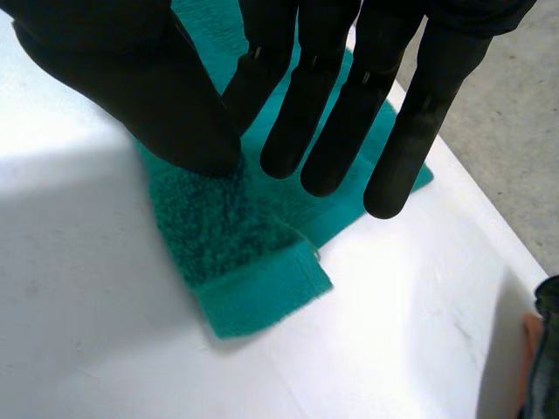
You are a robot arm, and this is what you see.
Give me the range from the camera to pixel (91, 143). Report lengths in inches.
5

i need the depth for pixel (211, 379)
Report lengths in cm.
12

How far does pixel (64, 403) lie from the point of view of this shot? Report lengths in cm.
9

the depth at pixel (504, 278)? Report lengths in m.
0.37

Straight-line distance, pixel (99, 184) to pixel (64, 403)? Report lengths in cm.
7

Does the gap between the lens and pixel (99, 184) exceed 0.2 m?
No

